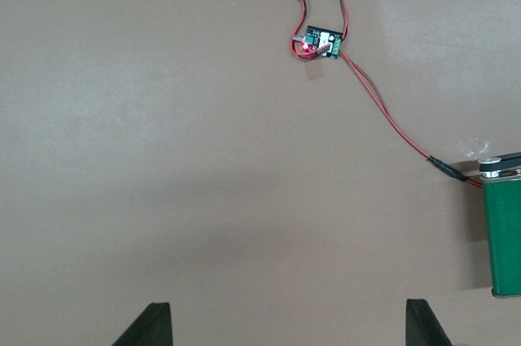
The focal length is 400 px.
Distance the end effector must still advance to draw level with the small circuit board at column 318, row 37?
Around 38.5 cm
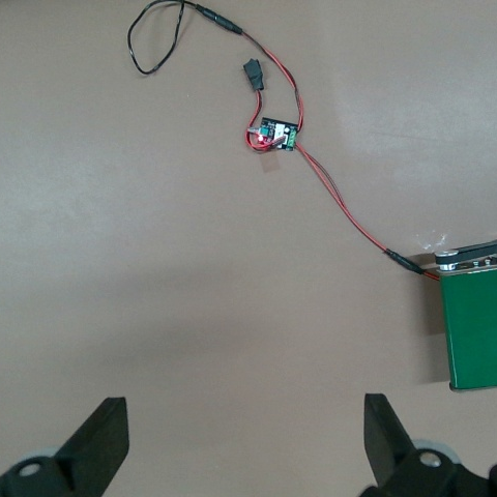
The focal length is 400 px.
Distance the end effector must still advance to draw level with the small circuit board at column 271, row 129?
Around 38.4 cm
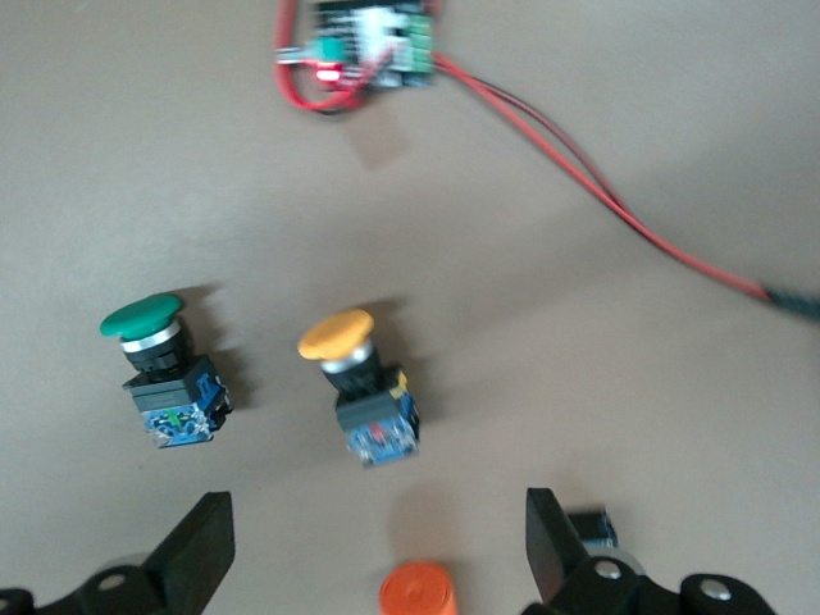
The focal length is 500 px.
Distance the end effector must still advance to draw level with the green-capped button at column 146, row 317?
Around 8.8 cm
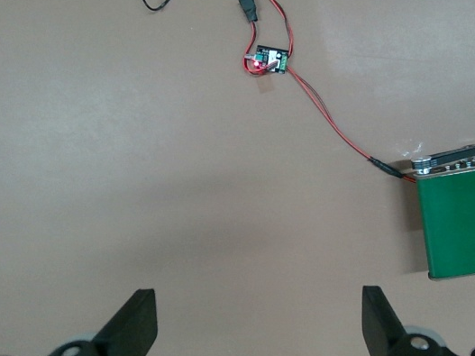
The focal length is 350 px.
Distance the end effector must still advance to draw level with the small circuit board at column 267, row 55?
Around 38.1 cm
